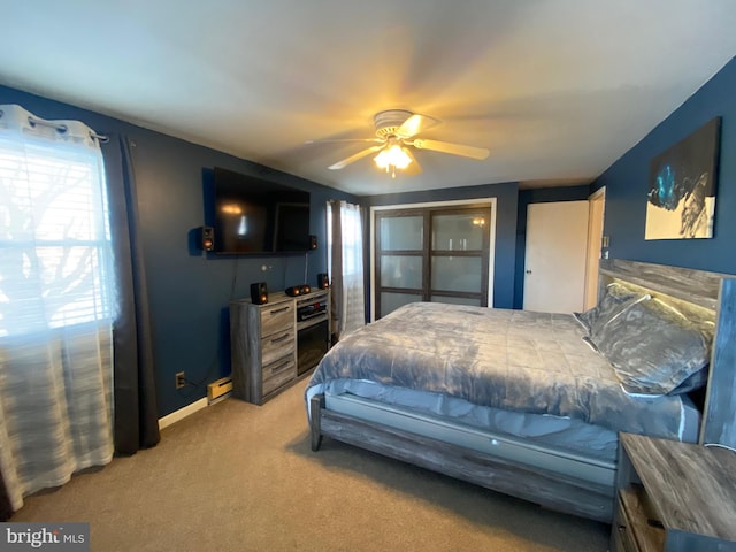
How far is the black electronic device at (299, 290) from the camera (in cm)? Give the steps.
Opposite edges: (285, 293), (311, 288)
Actual span ≈ 29.3 cm
Span in pixels = √((311 − 285)² + (293 − 288)²) = 26 px
Focal length ≈ 300 px
Distance from the camera = focal length × actual span ÷ span in pixels = 300 × 29.3 ÷ 26 = 338.1 cm
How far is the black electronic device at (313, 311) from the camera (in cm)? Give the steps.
Opposite edges: (296, 314), (326, 307)
Actual span ≈ 34.8 cm
Span in pixels = √((326 − 296)² + (314 − 307)²) = 31 px
Distance from the camera = focal length × actual span ÷ span in pixels = 300 × 34.8 ÷ 31 = 336.8 cm
